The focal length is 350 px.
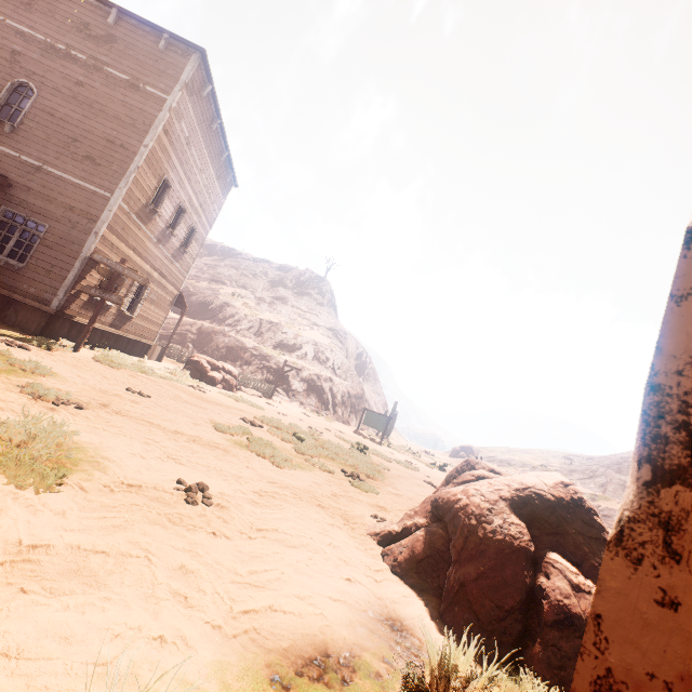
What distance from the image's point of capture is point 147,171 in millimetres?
12086

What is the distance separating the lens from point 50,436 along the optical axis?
364 centimetres

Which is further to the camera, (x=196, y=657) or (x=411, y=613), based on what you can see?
(x=411, y=613)

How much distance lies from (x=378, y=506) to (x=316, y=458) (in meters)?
2.97

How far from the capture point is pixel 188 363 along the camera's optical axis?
60.5 ft

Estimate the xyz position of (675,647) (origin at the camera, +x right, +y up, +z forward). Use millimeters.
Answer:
(475, -434, 499)

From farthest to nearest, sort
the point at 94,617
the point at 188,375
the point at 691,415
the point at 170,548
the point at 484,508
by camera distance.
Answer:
the point at 188,375 > the point at 484,508 > the point at 170,548 > the point at 94,617 > the point at 691,415

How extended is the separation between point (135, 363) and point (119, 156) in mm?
7113

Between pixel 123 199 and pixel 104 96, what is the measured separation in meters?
3.48

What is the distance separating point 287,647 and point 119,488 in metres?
2.32

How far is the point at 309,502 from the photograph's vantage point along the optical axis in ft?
18.1

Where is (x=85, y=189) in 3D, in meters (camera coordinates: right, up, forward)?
(-8.31, 4.99, 11.05)

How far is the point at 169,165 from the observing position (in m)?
13.2

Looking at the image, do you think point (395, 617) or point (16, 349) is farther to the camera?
point (16, 349)

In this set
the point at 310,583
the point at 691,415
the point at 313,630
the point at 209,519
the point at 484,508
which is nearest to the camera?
the point at 691,415

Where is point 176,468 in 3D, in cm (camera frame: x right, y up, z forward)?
(-225, -163, 459)

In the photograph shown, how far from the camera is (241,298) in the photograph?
42.0 metres

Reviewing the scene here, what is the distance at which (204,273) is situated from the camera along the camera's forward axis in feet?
156

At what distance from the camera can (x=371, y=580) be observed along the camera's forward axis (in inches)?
143

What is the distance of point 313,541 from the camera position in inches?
160

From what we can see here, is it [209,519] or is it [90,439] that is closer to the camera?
[209,519]

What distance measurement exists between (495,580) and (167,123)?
15.3 metres

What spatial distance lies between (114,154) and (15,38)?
15.9ft
